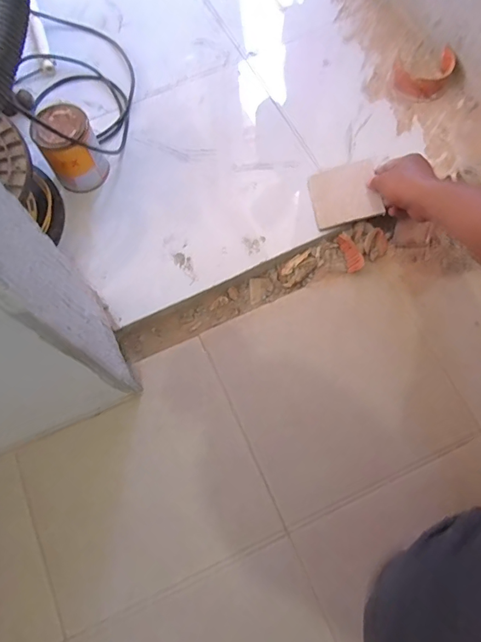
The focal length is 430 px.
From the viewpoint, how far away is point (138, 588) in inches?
22.00

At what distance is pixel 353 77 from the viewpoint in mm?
782

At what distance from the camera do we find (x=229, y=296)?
675mm

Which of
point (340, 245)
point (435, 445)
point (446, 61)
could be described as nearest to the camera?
point (435, 445)

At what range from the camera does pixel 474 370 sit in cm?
62.4

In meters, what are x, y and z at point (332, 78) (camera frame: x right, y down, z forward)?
(0.168, -0.444, 0.788)

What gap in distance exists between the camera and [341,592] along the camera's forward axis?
1.792 feet

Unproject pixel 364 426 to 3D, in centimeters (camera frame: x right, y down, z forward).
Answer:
(17.6, 14.9, 61.1)

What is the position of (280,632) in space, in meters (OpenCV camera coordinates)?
(0.049, 0.386, 0.533)

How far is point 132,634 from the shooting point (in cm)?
54.5

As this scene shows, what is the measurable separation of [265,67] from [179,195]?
32.2 centimetres

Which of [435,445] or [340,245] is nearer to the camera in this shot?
[435,445]

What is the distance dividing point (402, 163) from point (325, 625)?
0.611 m

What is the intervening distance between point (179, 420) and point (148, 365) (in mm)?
94

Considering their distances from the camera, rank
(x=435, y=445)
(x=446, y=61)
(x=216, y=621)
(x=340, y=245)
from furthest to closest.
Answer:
(x=446, y=61)
(x=340, y=245)
(x=435, y=445)
(x=216, y=621)

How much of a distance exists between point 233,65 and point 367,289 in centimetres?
50.3

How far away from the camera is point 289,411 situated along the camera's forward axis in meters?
0.619

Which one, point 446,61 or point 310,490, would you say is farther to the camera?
point 446,61

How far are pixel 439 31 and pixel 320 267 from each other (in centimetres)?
50.0

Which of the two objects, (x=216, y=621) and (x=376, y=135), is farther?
(x=376, y=135)

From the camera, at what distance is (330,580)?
551mm

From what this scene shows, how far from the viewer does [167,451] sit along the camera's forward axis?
0.593 m

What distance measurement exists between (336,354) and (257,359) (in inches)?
4.65
